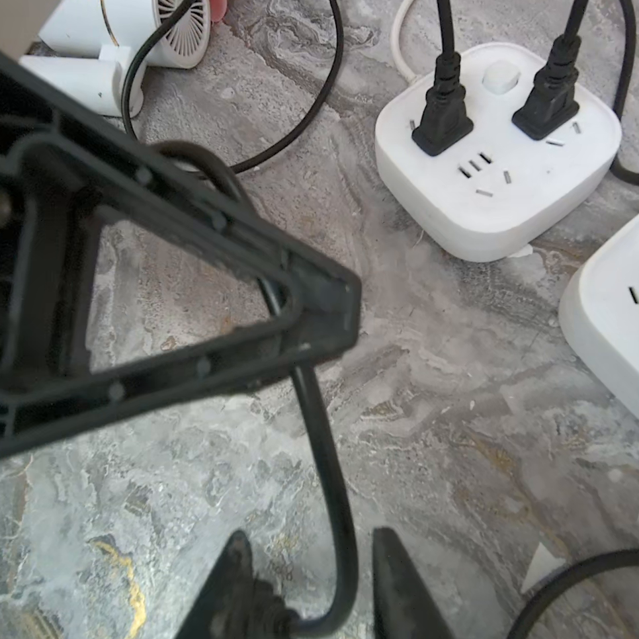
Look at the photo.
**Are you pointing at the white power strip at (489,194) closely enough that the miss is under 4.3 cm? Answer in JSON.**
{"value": false}

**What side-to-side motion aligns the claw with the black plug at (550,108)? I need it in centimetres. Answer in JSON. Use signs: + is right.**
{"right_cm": 11}

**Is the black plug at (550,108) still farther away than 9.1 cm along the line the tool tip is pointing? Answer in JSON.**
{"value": true}

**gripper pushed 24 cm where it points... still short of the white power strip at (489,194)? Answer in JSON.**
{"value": false}

